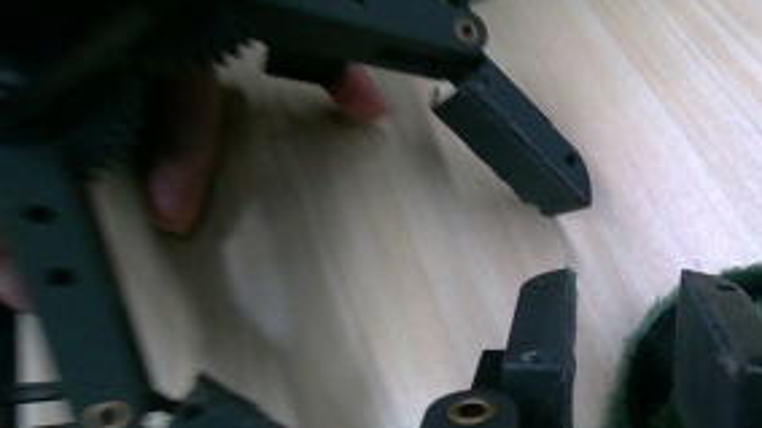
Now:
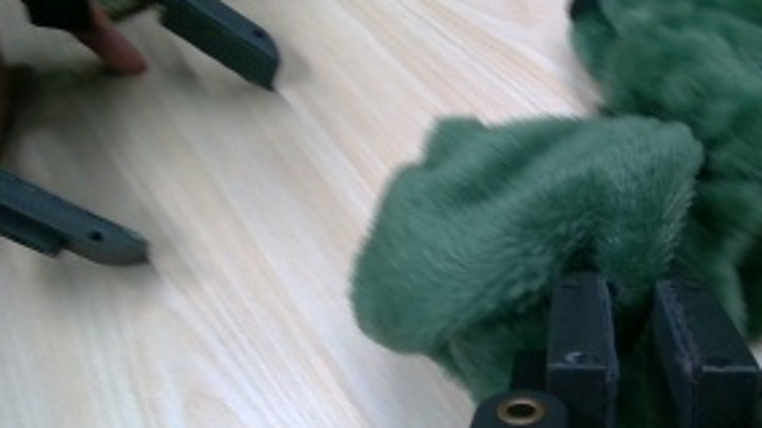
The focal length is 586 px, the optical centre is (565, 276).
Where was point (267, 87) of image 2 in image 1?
[544, 212]
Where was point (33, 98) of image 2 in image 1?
[239, 140]
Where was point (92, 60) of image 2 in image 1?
[320, 100]
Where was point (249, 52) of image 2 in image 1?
[552, 185]
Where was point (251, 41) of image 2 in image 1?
[562, 174]
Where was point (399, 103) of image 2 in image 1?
hidden
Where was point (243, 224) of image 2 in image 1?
out of view
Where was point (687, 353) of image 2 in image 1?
on the gripper
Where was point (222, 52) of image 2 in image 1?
[505, 167]
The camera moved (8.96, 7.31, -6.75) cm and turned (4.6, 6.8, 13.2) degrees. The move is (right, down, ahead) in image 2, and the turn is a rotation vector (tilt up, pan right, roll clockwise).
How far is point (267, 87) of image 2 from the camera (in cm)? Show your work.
Match in image 1: (544, 212)
Lens distortion: small
Corrected for the turn = (544, 212) rotated by (-4.6, -6.8, -13.2) degrees = (466, 273)
Disparity in x = 466 - 267 = 199 px
Pixels from centre = 466 - 565 = -99 px
Depth = (focal length * move right - pixels from centre * move ahead) / disparity = (586 * 8.96 - (-99) * (-6.75)) / 199 = (5250.56 - 668.25) / 199 = 4582.31 / 199 = 23.0 cm
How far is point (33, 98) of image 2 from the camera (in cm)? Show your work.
Match in image 1: (239, 140)
Lens distortion: small
Corrected for the turn = (239, 140) rotated by (-4.6, -6.8, -13.2) degrees = (126, 271)
Disparity in y = 271 - 98 = 173 px
Pixels from centre = 271 - 276 = -5 px
Depth = (focal length * move down - pixels from centre * move ahead) / disparity = (586 * 7.31 - (-5) * (-6.75)) / 173 = (4283.66 - 33.75) / 173 = 4249.91 / 173 = 24.6 cm
